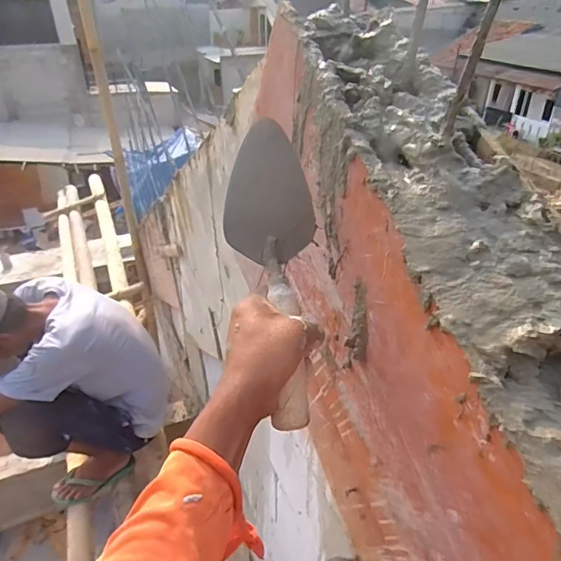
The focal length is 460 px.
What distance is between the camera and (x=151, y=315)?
277.7cm

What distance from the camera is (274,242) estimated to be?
45.3cm

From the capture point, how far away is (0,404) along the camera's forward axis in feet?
3.83

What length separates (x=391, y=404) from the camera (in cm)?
42.6

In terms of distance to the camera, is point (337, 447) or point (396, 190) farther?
point (337, 447)

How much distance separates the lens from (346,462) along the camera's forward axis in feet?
1.81

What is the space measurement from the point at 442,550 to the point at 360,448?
0.424ft

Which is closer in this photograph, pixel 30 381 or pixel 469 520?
pixel 469 520

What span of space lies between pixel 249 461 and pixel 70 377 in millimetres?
512

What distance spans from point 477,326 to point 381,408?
0.16 m

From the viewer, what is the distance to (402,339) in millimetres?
386

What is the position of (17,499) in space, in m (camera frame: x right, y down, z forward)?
(-0.934, 0.777, 1.650)

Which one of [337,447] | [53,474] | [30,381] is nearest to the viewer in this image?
[337,447]

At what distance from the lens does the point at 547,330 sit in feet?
1.03

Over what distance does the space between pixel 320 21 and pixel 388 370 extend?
1.168 feet

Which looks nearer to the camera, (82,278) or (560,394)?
(560,394)

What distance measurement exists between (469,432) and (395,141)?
0.814ft

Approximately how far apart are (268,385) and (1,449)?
1.75 metres

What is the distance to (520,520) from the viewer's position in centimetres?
30.1

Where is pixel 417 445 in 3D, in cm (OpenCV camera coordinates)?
(11.9, 14.3, 40.1)

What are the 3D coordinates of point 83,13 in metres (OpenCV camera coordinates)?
(-0.872, -1.182, 2.056)

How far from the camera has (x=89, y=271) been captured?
2.62 meters

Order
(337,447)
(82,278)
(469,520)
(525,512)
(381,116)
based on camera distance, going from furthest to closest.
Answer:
(82,278) > (337,447) > (381,116) > (469,520) > (525,512)
